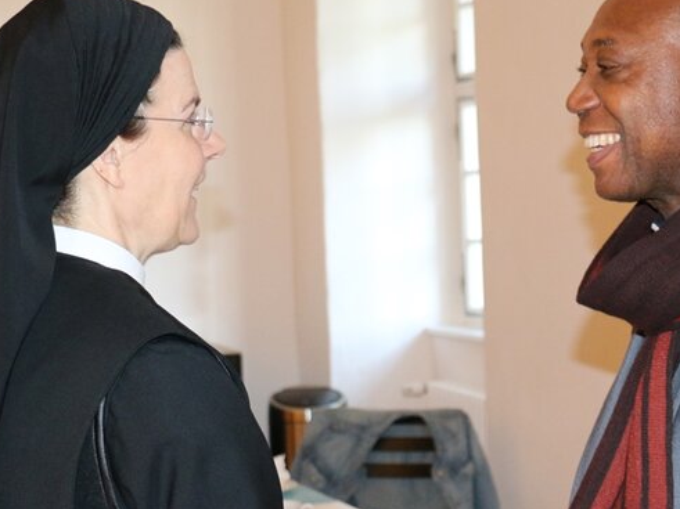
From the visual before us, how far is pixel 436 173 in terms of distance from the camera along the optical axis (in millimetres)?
6490

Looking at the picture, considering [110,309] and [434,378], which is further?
[434,378]

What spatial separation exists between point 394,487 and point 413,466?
101mm

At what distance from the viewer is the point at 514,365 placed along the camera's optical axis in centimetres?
457

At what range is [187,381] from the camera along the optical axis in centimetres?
140

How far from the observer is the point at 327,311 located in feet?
21.1

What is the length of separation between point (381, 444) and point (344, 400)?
130 centimetres

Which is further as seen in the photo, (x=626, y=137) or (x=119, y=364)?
(x=626, y=137)

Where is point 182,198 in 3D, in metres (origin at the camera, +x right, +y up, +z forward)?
(-0.18, 0.07, 1.61)

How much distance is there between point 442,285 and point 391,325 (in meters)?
0.32

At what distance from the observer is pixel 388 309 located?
254 inches

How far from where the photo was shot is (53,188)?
4.89 ft

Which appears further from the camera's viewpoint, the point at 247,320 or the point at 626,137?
the point at 247,320

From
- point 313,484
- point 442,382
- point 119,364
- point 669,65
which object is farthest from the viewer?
point 442,382

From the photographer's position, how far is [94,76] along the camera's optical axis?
1.51 m

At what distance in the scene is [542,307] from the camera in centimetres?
435

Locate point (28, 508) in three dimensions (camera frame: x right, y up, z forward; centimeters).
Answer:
(-32, -26, 142)

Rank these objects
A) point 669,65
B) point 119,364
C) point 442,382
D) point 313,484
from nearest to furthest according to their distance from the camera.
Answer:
point 119,364, point 669,65, point 313,484, point 442,382

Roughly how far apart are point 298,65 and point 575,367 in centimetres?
301

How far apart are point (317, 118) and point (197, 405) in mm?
5100

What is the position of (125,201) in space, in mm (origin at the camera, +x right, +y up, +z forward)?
(-242, 60, 1566)

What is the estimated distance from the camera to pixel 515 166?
176 inches

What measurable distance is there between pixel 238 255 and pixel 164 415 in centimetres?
551
